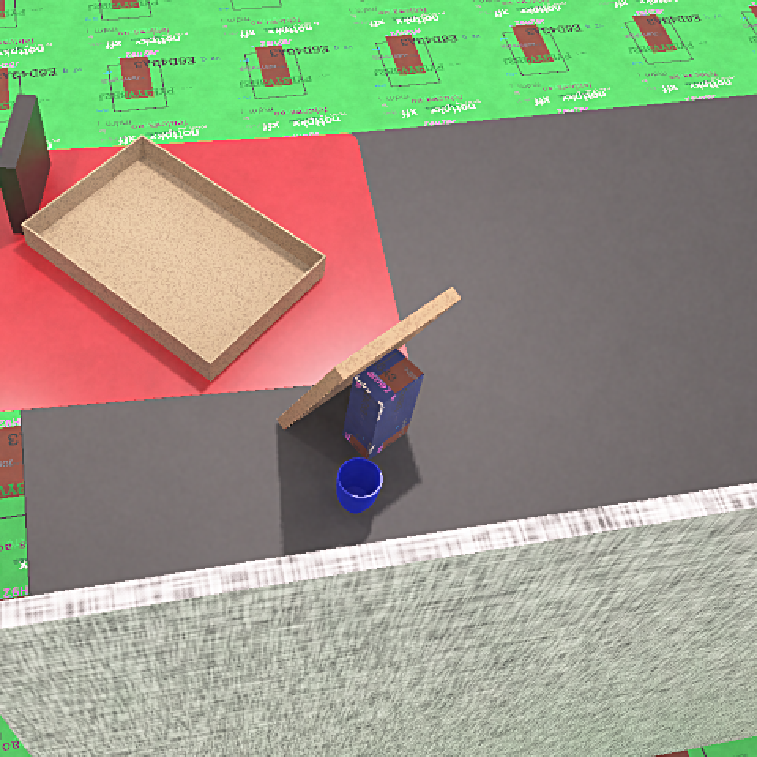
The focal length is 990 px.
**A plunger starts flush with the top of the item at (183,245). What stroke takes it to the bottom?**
3.6 centimeters

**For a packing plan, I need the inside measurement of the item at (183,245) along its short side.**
21.3 centimeters

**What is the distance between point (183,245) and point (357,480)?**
40.5 centimeters

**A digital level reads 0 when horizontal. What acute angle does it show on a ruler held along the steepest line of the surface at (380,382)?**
0°

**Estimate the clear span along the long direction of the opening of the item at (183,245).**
31.7 centimeters

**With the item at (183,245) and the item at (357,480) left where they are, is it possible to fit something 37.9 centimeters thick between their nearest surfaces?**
no

